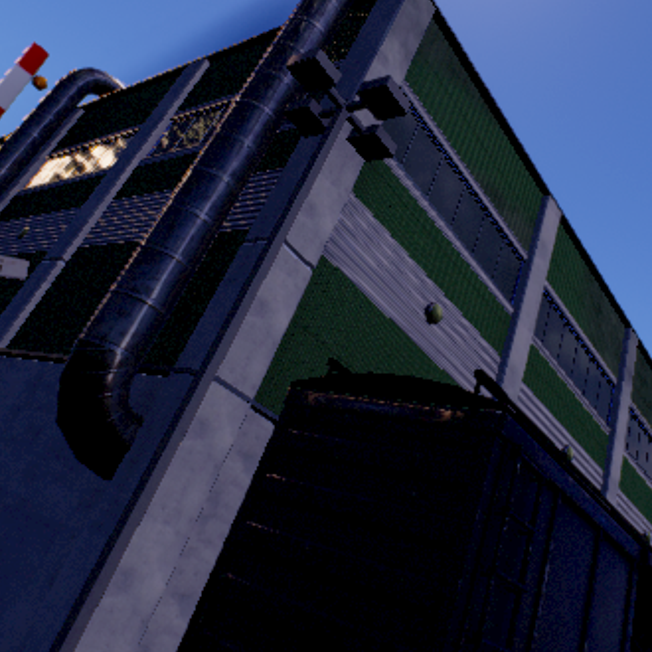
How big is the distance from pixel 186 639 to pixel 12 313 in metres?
11.0

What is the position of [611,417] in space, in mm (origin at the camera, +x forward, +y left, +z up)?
(22171, -10072, -3099)

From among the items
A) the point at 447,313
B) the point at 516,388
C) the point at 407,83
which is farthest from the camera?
the point at 516,388

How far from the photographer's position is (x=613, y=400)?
22.4 metres

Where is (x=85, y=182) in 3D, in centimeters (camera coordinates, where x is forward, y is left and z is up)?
(1923, 707, 441)

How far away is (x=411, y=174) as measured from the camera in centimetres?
1379

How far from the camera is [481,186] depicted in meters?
15.7

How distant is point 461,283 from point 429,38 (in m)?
5.95

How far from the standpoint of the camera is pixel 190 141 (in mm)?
16516

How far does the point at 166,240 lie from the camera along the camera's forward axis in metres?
10.4

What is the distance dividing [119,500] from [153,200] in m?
8.05

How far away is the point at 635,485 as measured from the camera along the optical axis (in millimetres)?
23790

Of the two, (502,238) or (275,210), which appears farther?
(502,238)

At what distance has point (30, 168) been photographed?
23.4 m

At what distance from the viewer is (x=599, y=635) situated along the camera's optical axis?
8.00 metres

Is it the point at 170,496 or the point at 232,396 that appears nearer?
the point at 170,496

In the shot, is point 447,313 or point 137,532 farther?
point 447,313

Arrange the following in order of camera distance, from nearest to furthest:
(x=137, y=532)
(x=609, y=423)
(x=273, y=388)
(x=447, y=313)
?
(x=137, y=532) → (x=273, y=388) → (x=447, y=313) → (x=609, y=423)

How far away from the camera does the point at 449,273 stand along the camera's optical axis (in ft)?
48.3

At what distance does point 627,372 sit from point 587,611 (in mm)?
17274

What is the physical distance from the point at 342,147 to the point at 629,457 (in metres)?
17.9

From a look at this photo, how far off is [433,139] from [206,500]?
29.7 feet

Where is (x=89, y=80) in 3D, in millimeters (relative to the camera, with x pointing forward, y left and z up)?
(22995, 8614, 9136)
